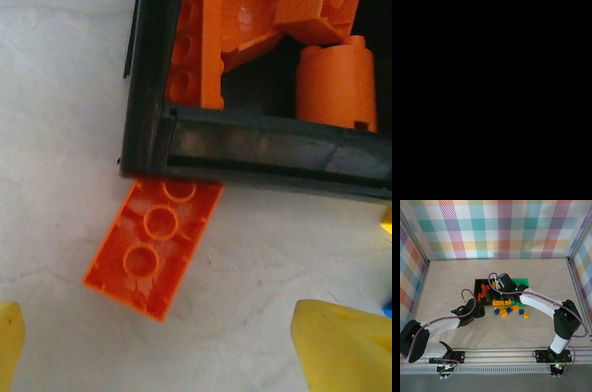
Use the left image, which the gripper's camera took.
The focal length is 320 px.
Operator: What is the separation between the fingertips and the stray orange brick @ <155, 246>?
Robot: approximately 30 millimeters
